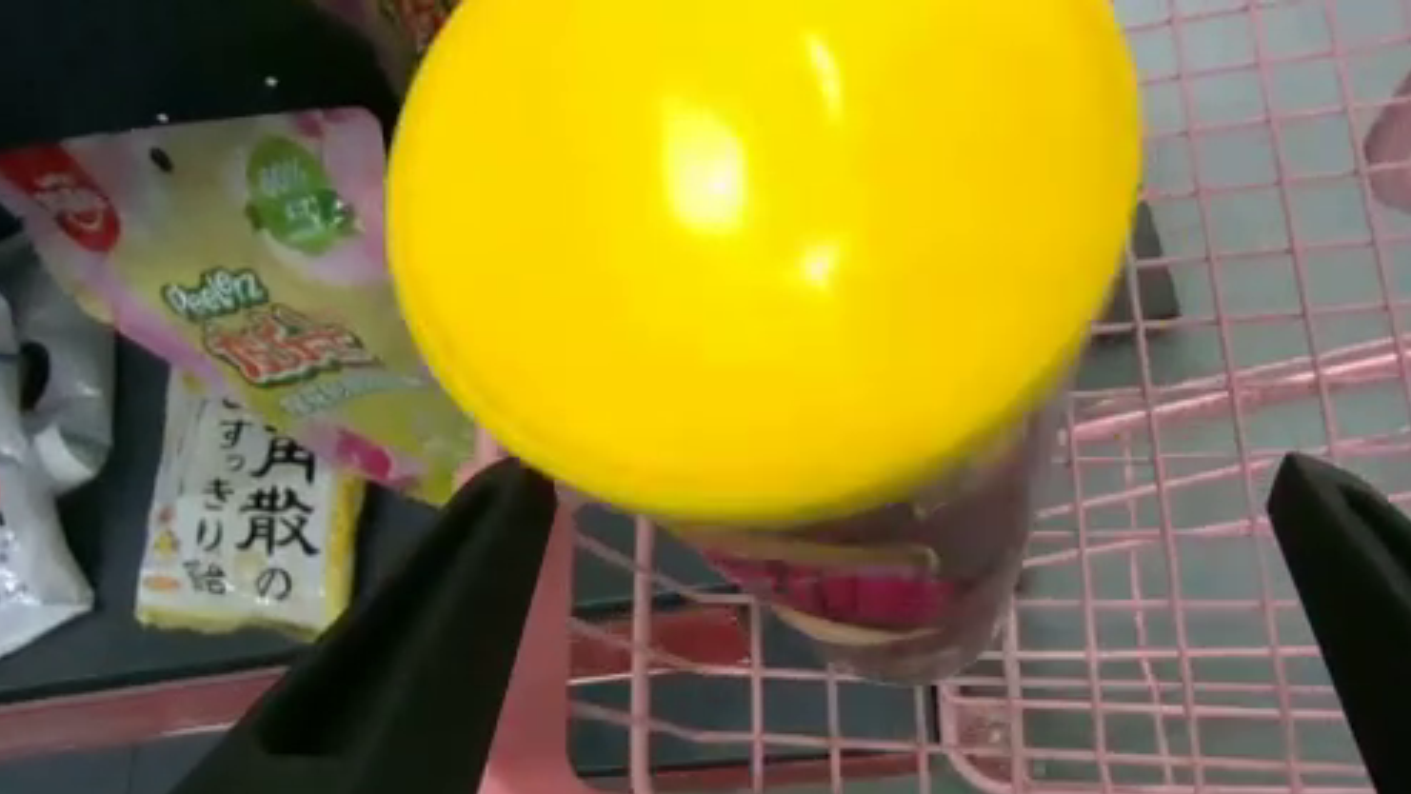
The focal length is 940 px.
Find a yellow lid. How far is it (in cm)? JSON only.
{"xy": [752, 244], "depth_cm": 7.6}
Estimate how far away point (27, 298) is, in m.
0.531
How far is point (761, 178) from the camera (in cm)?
7.6
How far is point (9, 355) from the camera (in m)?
0.518
